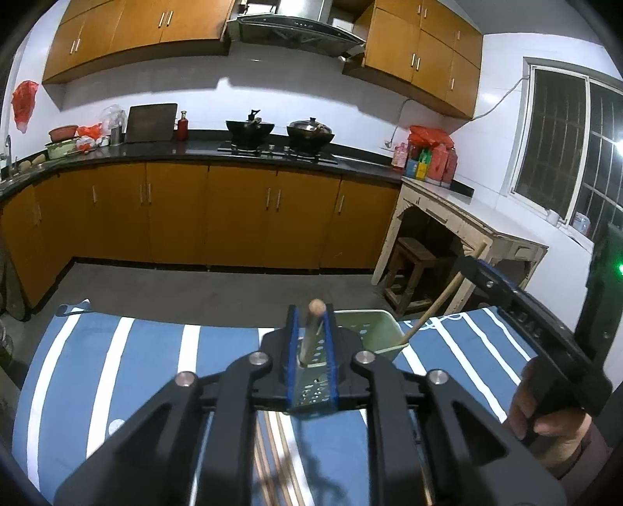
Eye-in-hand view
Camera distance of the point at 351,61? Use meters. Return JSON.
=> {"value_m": 1.300}
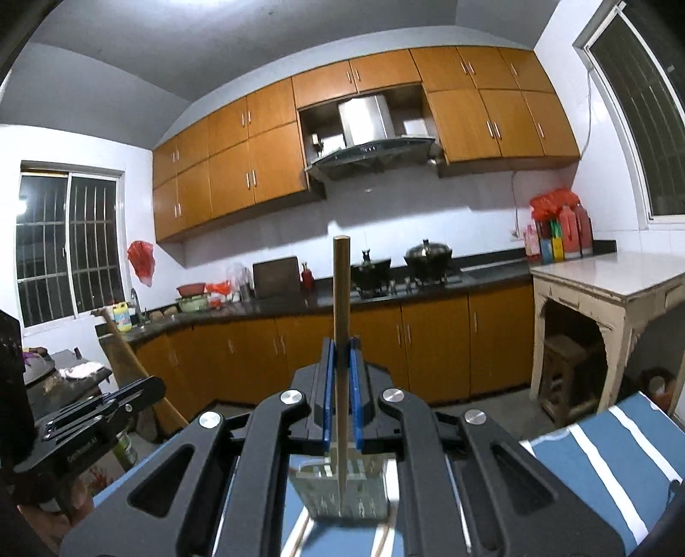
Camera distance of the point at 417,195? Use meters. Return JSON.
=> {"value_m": 1.818}
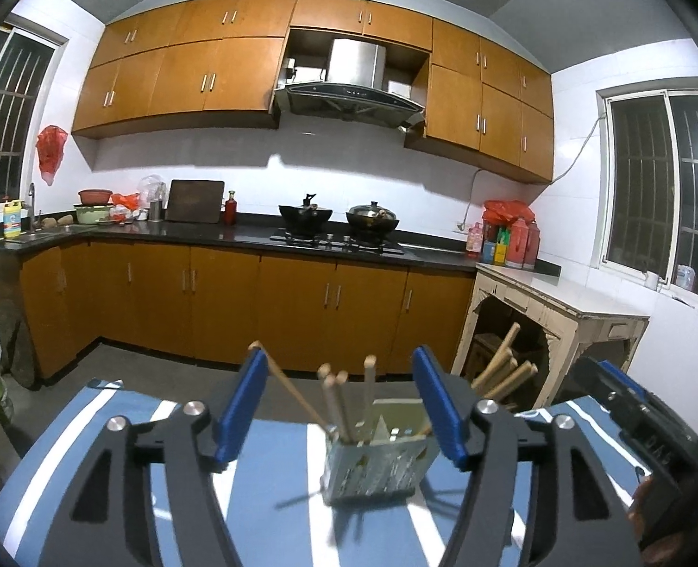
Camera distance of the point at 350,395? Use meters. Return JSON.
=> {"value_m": 1.467}
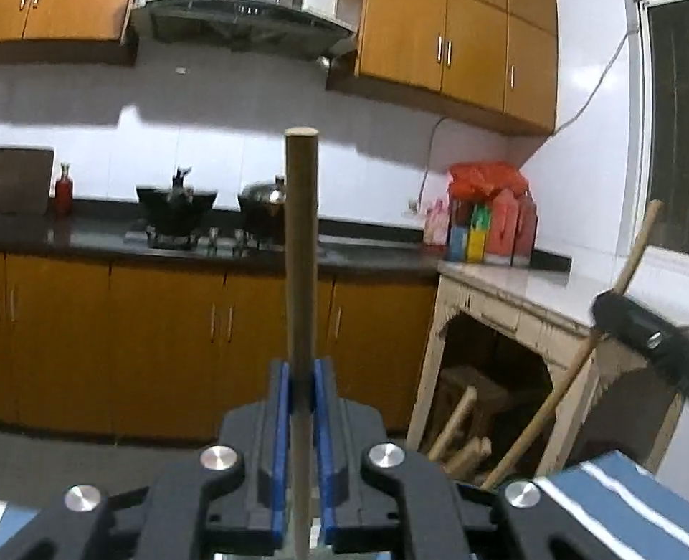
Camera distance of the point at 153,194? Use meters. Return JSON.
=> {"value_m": 1.422}
